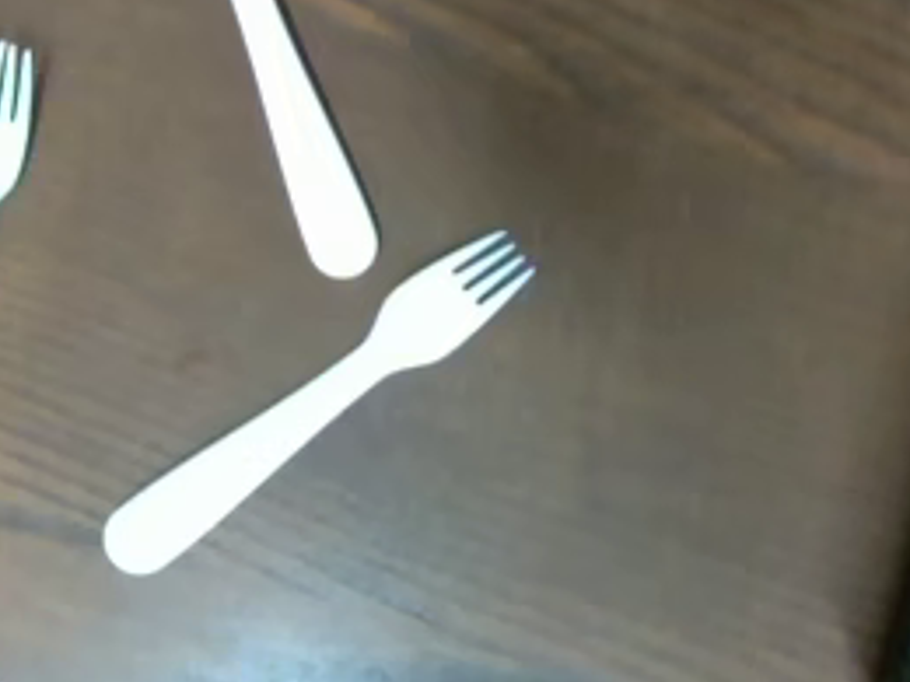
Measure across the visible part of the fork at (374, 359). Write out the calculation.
Actual size ≈ 16.2 cm
Opposite edges: (116, 565), (516, 247)
Apparent size = sqrt((516 - 116)^2 + (565 - 247)^2) = 511 px
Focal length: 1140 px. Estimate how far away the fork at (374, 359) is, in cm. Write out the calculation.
Distance = focal length * actual size / apparent size = 1140 * 16.2 / 511 = 36.1 cm
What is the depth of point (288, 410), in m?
0.36
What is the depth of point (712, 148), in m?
0.38
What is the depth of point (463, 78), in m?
0.38
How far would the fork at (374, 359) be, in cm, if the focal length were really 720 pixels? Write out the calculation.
Distance = focal length * actual size / apparent size = 720 * 16.2 / 511 = 22.8 cm
